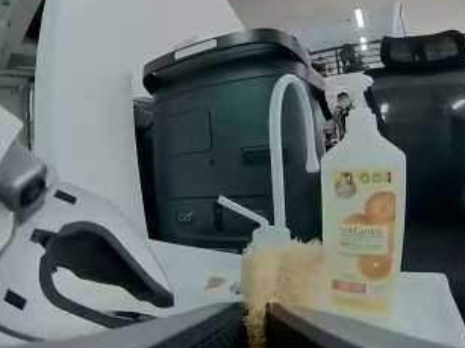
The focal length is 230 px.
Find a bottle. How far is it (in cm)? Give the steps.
Pixel: (365, 215)
Endpoints: (321, 198), (405, 198)
Span in pixels = 405 - 321 = 84 px
Real span ≈ 9.5 cm
Distance from the camera = focal length · real span / span in pixels = 230 · 9.5 / 84 = 26.0 cm
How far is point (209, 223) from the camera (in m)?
0.653
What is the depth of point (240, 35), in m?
0.504
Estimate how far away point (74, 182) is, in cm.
46.6
